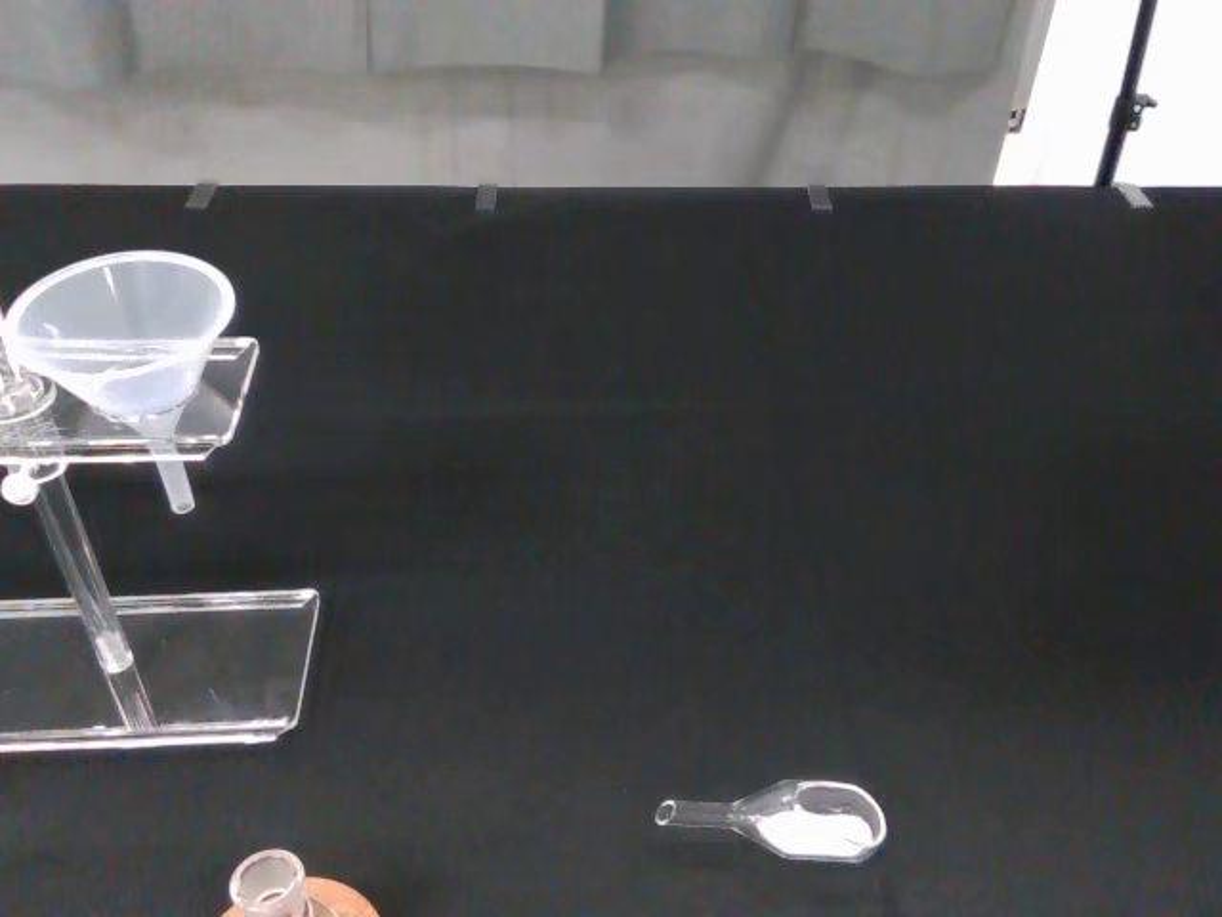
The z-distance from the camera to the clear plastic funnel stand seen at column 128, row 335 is 509 mm.
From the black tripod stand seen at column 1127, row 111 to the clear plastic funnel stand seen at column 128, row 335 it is 1156 mm.
